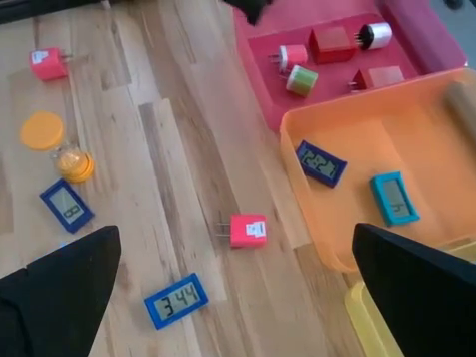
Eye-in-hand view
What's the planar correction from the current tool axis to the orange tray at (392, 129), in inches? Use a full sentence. Aligning the claw with the orange tray at (392, 129) in the gripper's own frame takes 9.1 inches to the right and 1.3 inches down.
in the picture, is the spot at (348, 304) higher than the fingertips No.
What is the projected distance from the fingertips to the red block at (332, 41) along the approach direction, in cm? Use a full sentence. The remaining forward travel before the fingers are even with the red block at (332, 41) is 40.1 centimeters.
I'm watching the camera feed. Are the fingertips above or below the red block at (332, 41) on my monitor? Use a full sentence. The fingertips appear below the red block at (332, 41) in the picture.
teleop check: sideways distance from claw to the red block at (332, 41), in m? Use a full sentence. The lateral offset of the red block at (332, 41) from the gripper fingertips is 0.158 meters to the right.
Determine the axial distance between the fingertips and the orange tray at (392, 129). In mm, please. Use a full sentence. Along the tool axis, the orange tray at (392, 129) sits beyond the tool tip by 334 millimeters.
